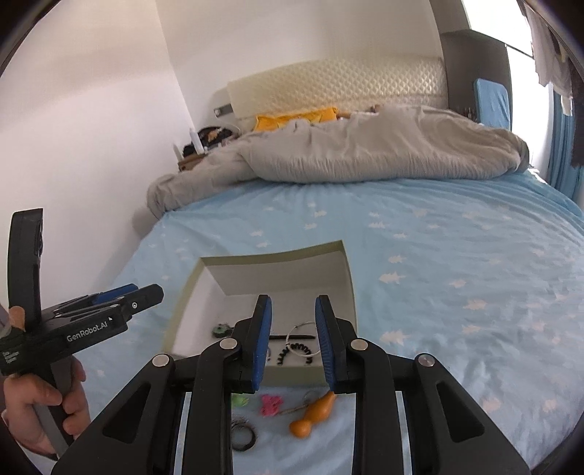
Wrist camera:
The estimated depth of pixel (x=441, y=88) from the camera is 1108 mm.
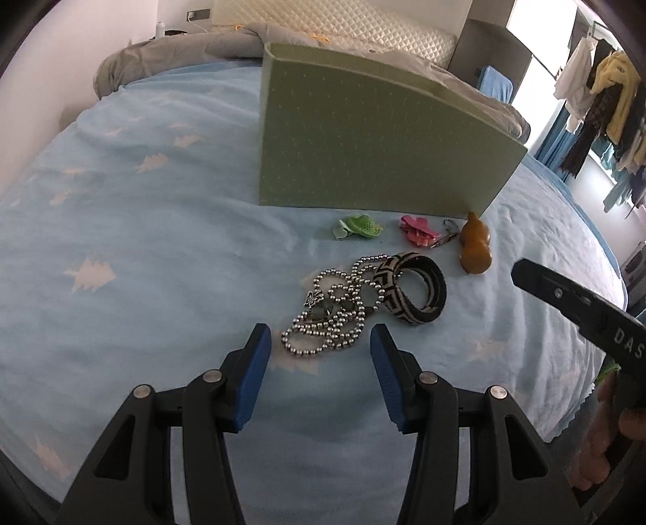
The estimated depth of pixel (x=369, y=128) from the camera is 137 mm.
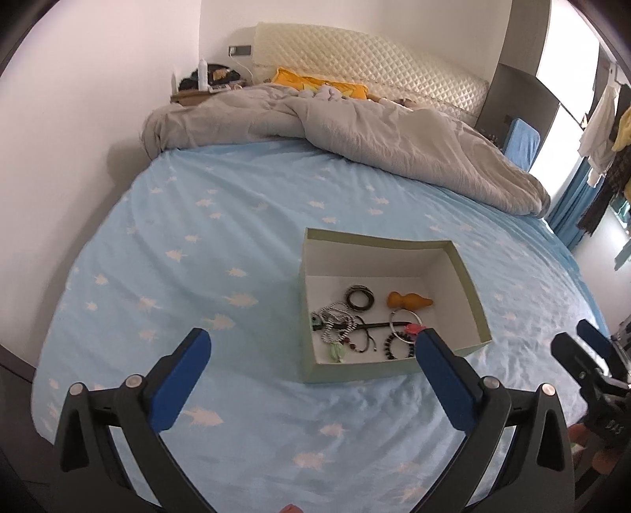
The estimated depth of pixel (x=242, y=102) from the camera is 776 mm.
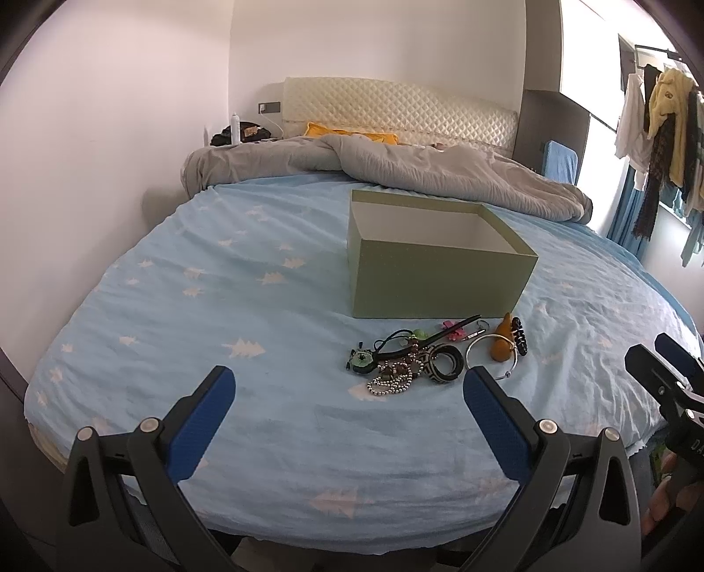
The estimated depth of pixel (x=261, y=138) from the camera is 1580 mm.
